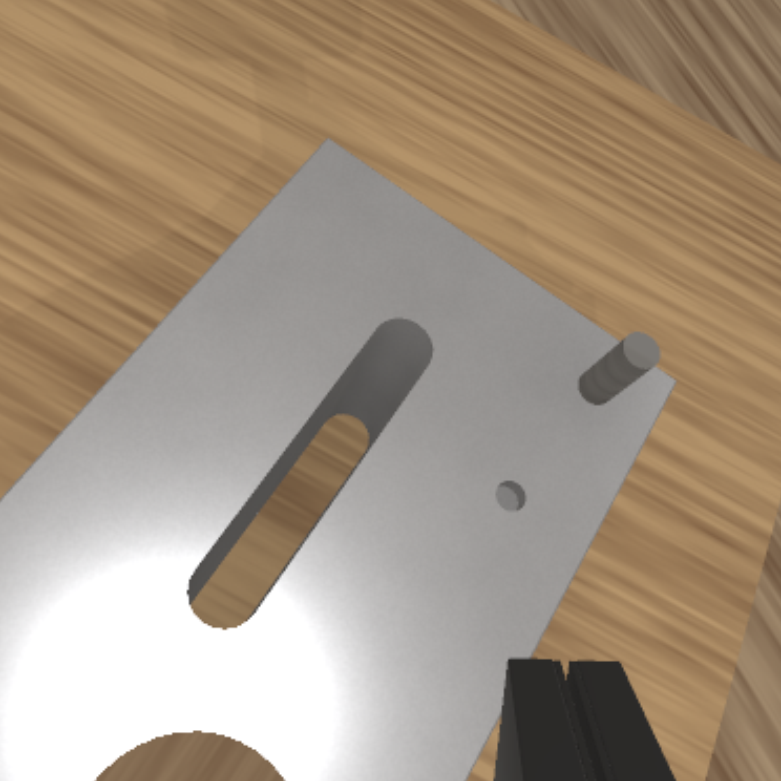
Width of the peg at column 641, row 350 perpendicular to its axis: 8 mm
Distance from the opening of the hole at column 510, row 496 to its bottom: 4 mm
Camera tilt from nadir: 26 degrees
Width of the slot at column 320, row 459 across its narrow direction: 13 mm
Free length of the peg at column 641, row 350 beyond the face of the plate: 20 mm
